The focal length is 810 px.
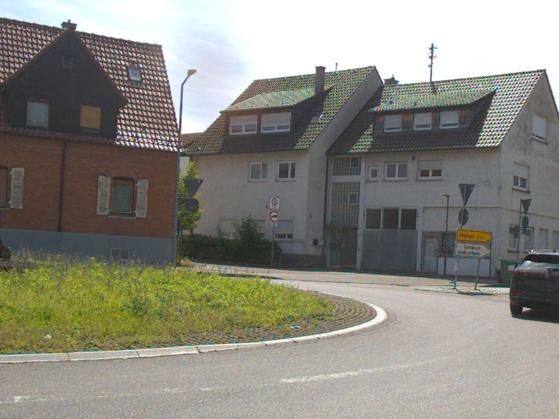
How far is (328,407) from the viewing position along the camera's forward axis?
23.4 feet

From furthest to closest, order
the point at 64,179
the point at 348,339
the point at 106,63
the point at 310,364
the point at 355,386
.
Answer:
the point at 106,63 > the point at 64,179 > the point at 348,339 > the point at 310,364 > the point at 355,386

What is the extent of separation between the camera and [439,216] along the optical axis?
136 ft

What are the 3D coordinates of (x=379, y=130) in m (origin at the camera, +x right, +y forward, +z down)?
(5.58, 45.23, -4.23)

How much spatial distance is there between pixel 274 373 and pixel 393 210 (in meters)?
38.5

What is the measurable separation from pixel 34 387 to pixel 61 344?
195cm

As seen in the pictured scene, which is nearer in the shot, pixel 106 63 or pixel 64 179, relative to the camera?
pixel 64 179

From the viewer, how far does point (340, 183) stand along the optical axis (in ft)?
150

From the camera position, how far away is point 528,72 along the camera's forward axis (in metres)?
43.3

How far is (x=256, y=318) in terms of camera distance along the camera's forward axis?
1210cm

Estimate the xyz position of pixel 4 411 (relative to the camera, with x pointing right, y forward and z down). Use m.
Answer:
(-2.22, 6.77, 1.56)

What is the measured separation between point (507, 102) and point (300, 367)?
116 feet

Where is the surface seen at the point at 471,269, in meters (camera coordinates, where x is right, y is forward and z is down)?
(9.61, 39.90, 2.87)

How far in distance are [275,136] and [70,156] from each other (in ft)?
53.6

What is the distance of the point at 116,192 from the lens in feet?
112

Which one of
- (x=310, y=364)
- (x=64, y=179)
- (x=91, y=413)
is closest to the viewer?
(x=91, y=413)

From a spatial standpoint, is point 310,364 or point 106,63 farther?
point 106,63

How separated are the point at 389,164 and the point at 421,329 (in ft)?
103

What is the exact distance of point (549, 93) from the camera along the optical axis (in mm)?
43675

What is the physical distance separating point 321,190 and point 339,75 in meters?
8.58

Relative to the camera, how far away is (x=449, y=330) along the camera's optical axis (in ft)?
43.0

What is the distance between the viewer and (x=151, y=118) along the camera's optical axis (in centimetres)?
3571

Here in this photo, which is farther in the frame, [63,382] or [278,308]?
[278,308]
